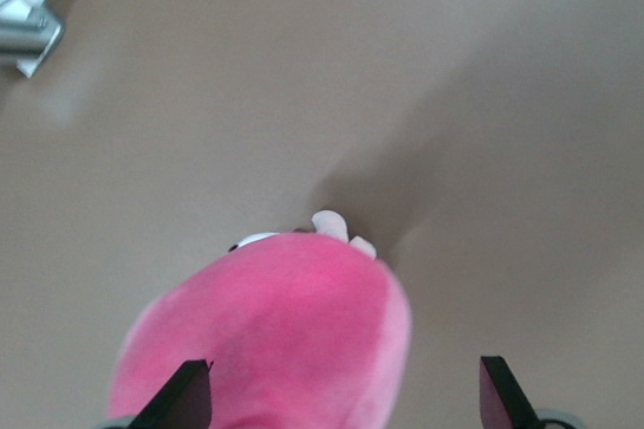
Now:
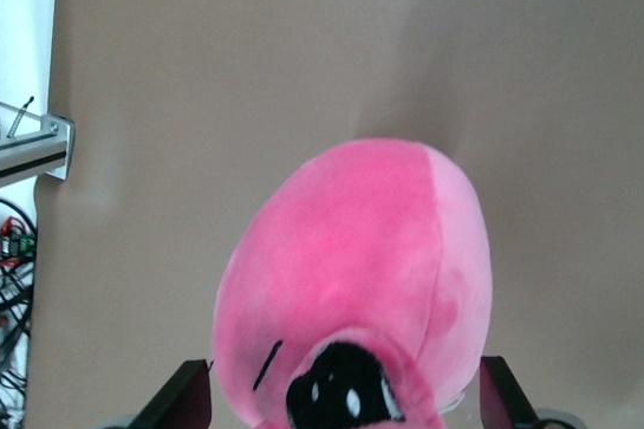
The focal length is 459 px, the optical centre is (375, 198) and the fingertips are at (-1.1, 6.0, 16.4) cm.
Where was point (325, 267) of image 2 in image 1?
[265, 359]
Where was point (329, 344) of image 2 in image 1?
out of view
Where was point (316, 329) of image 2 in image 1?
[237, 413]
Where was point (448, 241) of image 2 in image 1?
[375, 375]
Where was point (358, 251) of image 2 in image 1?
[299, 357]
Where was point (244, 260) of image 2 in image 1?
[191, 307]
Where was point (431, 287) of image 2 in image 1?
[345, 412]
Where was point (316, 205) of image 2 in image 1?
[279, 293]
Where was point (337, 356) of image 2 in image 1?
out of view
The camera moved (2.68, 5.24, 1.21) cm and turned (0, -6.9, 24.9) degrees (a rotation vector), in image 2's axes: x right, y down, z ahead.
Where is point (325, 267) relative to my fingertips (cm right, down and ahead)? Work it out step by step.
In image 1: (265, 359)
Lens distortion: small
Corrected for the turn = (265, 359) rotated by (0, 6.9, -24.9) degrees = (397, 376)
Shift in y = 376 - 267 = 109 px
Pixels from centre = 376 - 198 = 178 px
Depth = (focal length × move down - pixels from centre × move ahead) / shift = (459 × 5.24 - 178 × 1.21) / 109 = (2405.16 - 215.38) / 109 = 2189.78 / 109 = 20.1 cm
Right of the camera = (x - centre x) × depth / focal length = (325 - 375) × 20.1 / 459 = -2.2 cm
Down from the camera = (y - centre y) × depth / focal length = (267 - 198) × 20.1 / 459 = 3.0 cm
From the fingertips = (right, down, depth) - fingertips = (-2.2, 3.0, 20.1) - (-1.1, 6.0, 16.4) = (-1.1, -3.0, 3.7) cm
Between the fingers? no
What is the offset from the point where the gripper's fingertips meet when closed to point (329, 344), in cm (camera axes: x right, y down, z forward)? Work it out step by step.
In image 1: out of view, so can't triangulate
Depth by eye ≈ 16.5 cm
Right of the camera = (x - centre x) × depth / focal length = (329 - 375) × 16.5 / 459 = -1.7 cm
Down from the camera = (y - centre y) × depth / focal length = (344 - 198) × 16.5 / 459 = 5.2 cm
From the fingertips = (right, down, depth) - fingertips = (-1.7, 5.2, 16.5) - (-1.1, 6.0, 16.4) = (-0.6, -0.8, 0.1) cm
Between the fingers? yes
